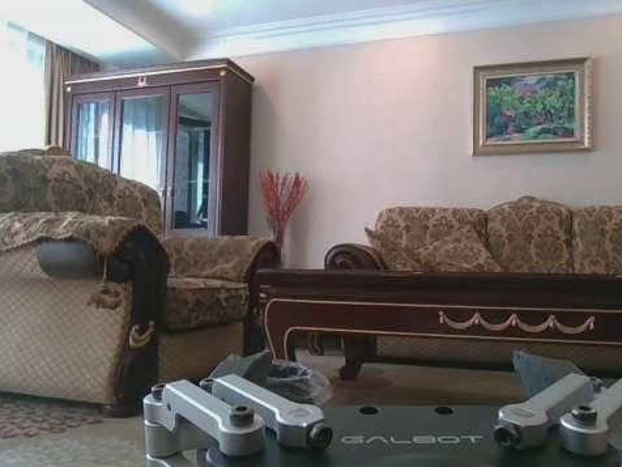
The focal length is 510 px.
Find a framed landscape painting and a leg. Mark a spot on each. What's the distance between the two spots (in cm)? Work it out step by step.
Framed landscape painting: pixel (533, 106), depth ≈ 347.2 cm
Leg: pixel (358, 345), depth ≈ 239.4 cm
Difference across the image ≈ 183.8 cm
Depth difference = 347.2 - 239.4 = 107.8 cm
Straight-line distance = sqrt(difference across the image^2 + depth difference^2) = sqrt(183.8^2 + 107.8^2) = 213.1 cm
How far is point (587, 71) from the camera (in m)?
3.375
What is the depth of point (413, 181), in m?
3.691
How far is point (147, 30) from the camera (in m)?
3.917
